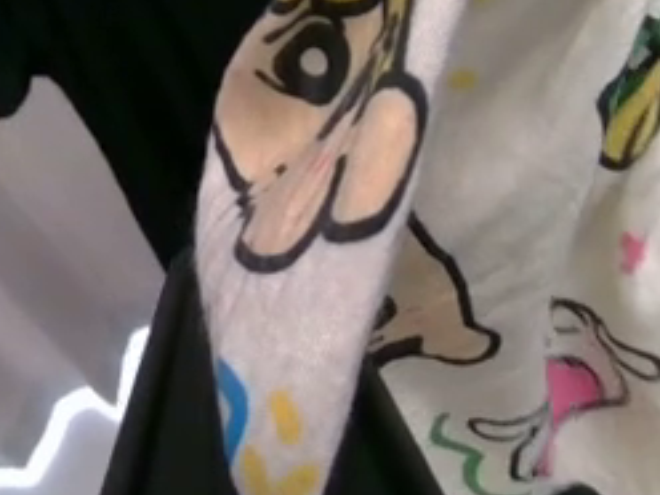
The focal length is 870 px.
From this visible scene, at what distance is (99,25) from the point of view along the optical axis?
655mm

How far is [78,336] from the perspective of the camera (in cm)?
146.8

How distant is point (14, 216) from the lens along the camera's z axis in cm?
127.5

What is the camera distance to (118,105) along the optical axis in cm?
72.1

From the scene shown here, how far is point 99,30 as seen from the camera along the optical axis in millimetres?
661

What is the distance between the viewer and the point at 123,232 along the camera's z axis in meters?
1.442

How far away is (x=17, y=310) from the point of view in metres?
1.350

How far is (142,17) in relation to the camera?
640mm

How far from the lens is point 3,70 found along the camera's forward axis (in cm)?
71.3
